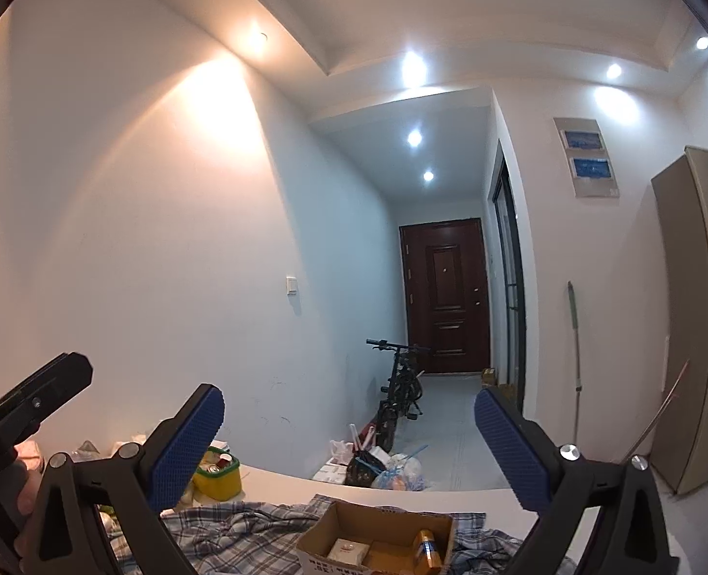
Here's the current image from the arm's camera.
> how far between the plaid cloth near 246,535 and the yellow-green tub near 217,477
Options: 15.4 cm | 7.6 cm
15.4 cm
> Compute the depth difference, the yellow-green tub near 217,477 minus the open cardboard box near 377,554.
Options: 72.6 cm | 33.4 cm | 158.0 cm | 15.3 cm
15.3 cm
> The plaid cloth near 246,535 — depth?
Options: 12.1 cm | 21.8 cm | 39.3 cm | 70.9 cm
39.3 cm
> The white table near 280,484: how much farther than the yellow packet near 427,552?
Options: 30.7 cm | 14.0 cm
30.7 cm
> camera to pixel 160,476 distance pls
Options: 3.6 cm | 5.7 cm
5.7 cm
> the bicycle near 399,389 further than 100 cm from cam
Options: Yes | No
Yes
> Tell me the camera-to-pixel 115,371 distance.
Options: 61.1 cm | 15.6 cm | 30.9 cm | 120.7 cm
61.1 cm
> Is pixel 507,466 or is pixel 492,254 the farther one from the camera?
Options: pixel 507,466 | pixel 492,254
pixel 492,254
